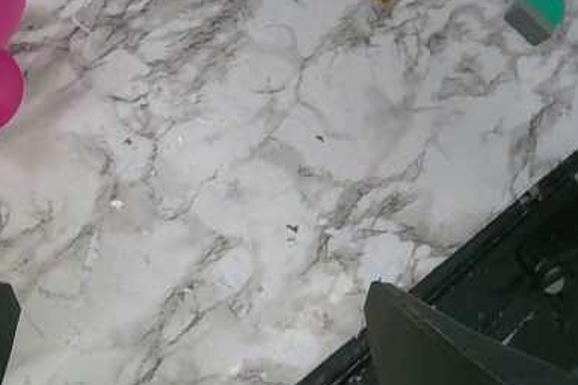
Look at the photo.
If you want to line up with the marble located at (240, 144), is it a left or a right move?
Right.
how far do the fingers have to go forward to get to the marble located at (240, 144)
25.2 centimeters.
